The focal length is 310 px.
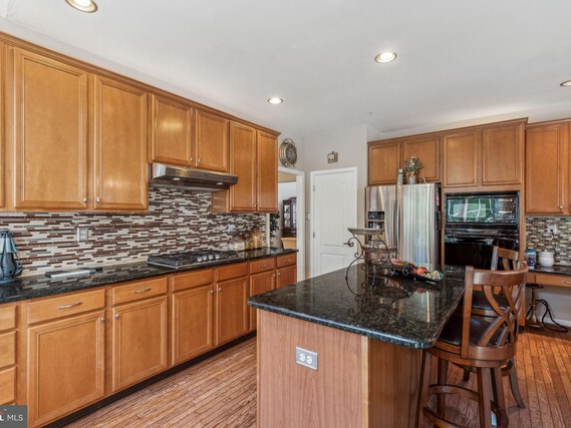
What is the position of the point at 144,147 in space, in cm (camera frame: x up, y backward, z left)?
(56, -254, 119)

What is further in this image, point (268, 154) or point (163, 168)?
point (268, 154)

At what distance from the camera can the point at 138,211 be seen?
252 cm

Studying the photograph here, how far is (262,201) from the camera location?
12.4 feet

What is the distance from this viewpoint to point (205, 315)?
2777 mm

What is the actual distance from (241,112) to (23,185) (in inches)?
104

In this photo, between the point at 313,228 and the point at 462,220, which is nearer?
the point at 462,220

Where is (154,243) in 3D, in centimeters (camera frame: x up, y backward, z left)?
(-29, -296, 129)

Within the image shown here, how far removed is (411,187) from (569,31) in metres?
2.02

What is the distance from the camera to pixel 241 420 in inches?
79.5

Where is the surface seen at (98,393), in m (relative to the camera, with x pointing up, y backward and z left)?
(-1.22, -2.05, 1.27)

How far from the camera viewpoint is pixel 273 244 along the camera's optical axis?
15.9ft

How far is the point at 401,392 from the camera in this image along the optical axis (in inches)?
63.2

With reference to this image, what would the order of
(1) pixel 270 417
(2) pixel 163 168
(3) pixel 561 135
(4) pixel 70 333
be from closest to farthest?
1. (1) pixel 270 417
2. (4) pixel 70 333
3. (2) pixel 163 168
4. (3) pixel 561 135

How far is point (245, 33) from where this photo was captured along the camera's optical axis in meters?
2.21

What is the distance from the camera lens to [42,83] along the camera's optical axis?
1.99 m

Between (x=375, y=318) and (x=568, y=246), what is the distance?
12.4 feet

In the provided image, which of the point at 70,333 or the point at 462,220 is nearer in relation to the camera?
the point at 70,333

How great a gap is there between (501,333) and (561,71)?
8.67 ft

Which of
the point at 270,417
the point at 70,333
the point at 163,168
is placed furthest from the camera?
the point at 163,168

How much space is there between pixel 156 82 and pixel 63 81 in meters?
1.03

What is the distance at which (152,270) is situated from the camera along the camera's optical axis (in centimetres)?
244

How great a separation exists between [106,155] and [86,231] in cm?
66
